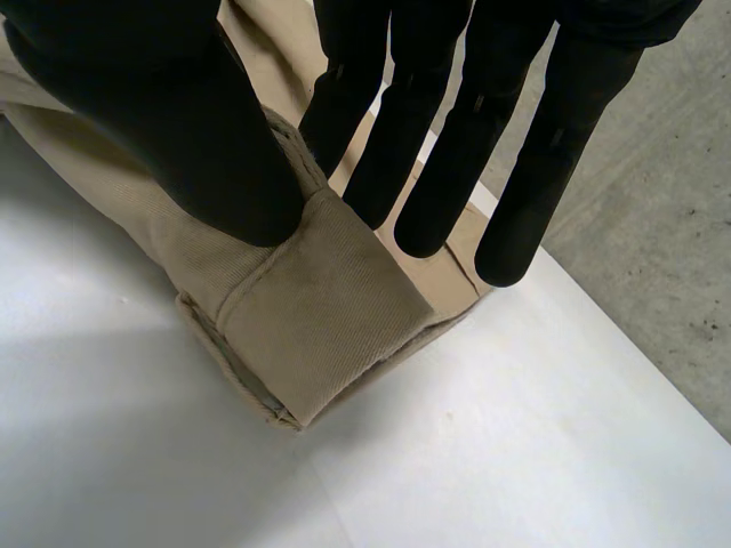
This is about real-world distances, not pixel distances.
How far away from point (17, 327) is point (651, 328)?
0.622 meters

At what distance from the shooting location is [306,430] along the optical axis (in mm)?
162

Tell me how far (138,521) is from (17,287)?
0.080 meters

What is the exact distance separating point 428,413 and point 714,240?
1.602 feet

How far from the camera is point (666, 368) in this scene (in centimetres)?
53.8

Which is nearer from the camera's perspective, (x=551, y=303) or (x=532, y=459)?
(x=532, y=459)

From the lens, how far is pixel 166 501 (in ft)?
0.398

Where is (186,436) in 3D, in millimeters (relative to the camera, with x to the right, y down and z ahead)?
(-53, 51, 136)

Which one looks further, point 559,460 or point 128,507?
point 559,460

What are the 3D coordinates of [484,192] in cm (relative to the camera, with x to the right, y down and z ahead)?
(17.7, -11.2, 64.7)

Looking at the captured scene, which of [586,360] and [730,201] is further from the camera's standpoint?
[730,201]

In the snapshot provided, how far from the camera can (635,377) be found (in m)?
0.447

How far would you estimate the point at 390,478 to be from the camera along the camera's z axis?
17.0 centimetres

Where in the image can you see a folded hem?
[321, 321]

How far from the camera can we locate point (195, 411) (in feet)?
0.468

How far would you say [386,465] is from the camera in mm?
173

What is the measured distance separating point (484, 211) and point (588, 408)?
0.298 m

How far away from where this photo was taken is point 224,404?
0.491 feet
